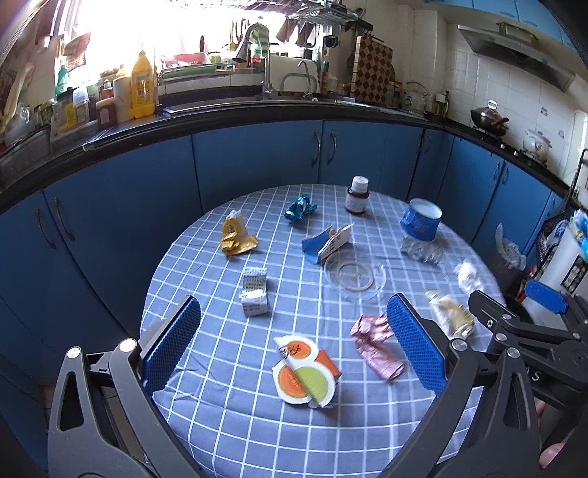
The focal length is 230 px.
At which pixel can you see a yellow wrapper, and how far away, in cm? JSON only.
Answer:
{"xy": [235, 235], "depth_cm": 34.8}

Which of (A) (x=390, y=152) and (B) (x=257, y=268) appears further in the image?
(A) (x=390, y=152)

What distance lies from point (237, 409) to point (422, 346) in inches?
7.17

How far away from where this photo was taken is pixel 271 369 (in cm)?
20.3

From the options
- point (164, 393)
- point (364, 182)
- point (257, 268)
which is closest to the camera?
point (164, 393)

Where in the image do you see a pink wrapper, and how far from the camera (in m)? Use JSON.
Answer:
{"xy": [375, 346], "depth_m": 0.218}

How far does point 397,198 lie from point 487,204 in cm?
66.1

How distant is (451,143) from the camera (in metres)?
1.112

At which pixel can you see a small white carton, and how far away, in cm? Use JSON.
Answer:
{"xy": [254, 292], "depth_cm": 26.5}

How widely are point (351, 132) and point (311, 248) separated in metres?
0.532

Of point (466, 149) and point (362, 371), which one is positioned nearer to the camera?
point (362, 371)

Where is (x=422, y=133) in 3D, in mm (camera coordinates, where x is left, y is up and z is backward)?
(-682, 545, -965)

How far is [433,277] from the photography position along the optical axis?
0.314 m

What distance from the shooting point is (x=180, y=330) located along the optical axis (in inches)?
3.36

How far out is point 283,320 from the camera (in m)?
0.253

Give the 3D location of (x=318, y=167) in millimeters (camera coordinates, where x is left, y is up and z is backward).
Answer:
(-80, 217, -687)

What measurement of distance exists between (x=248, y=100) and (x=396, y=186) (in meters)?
0.825

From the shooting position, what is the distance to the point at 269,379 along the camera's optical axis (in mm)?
194

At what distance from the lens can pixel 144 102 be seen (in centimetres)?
54.2

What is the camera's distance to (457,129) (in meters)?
1.062

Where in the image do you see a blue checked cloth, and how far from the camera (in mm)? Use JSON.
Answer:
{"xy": [206, 331], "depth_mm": 231}
